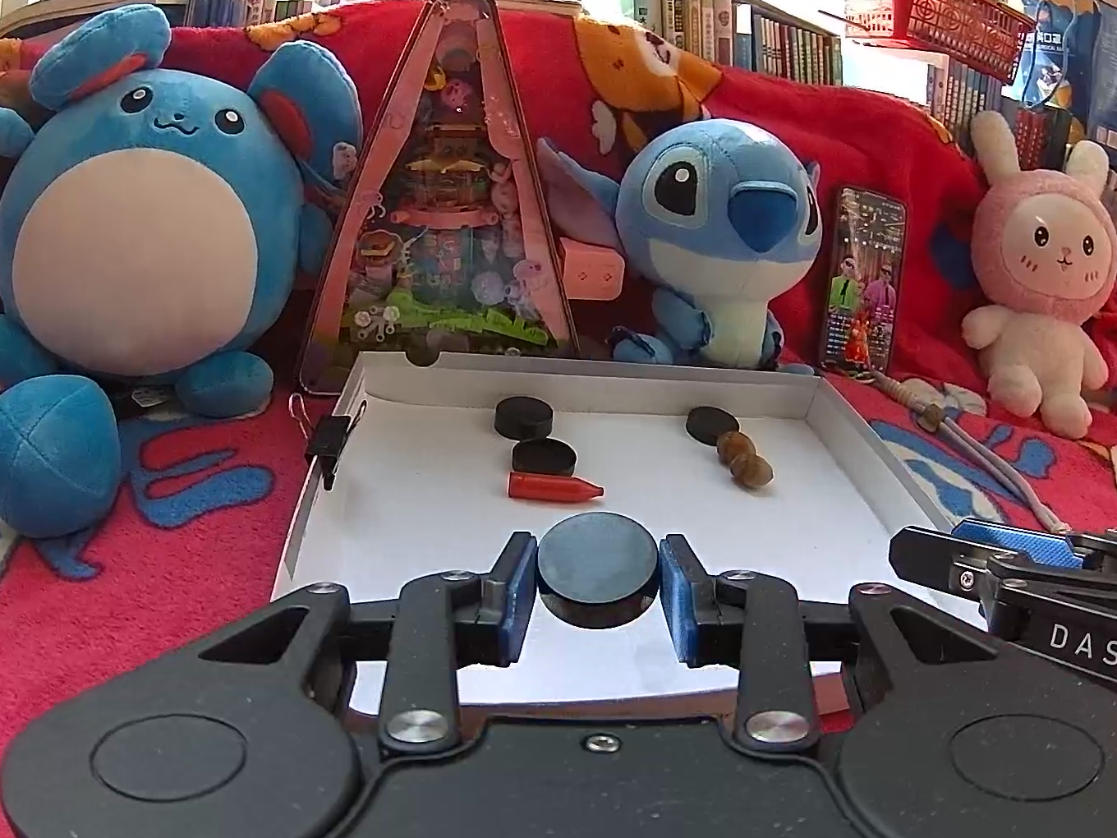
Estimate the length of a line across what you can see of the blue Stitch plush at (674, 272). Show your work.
Physical size ≈ 15.3 cm
Edges: (670, 363), (683, 125)
Apparent size = √((683 − 670)² + (363 − 125)²) = 238 px
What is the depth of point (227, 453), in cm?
28.2
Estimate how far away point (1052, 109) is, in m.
0.51
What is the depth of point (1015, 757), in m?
0.05
